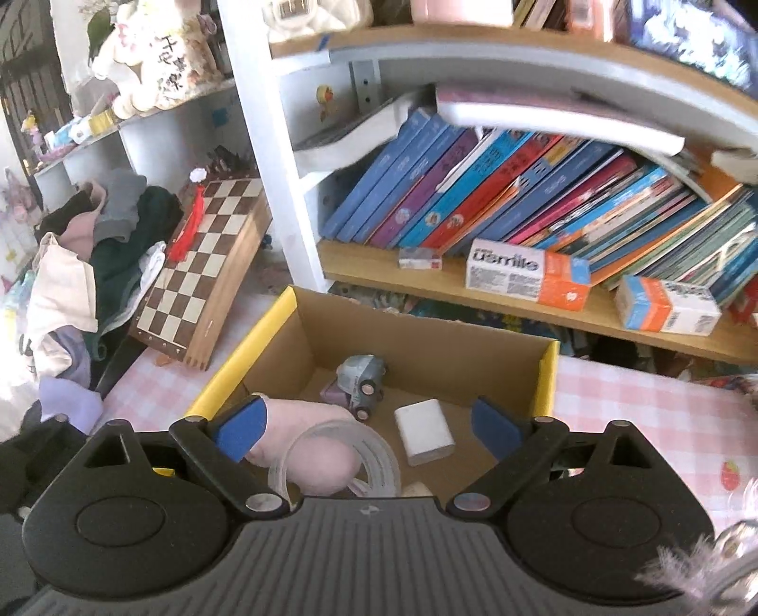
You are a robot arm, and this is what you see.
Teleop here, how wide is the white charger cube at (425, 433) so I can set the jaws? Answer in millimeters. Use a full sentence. The physical width of the white charger cube at (425, 433) comes out to 42 mm.
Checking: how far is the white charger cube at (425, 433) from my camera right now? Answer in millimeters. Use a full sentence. The white charger cube at (425, 433) has a depth from the camera of 297 mm.
